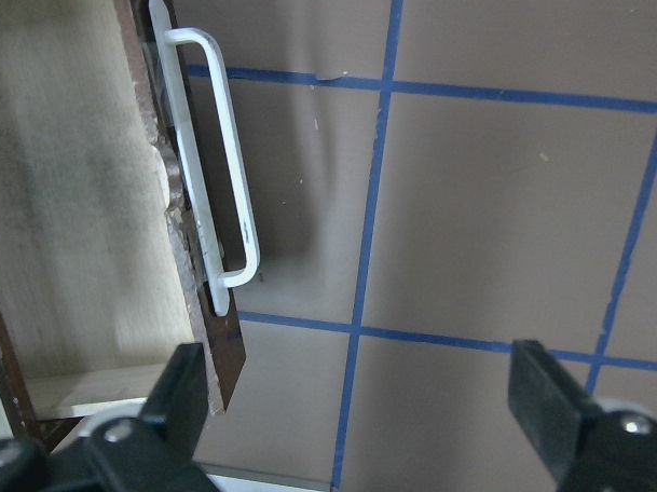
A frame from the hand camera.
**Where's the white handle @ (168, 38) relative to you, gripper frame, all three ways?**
4.2 in left, 4.8 in up and 6.6 in forward.

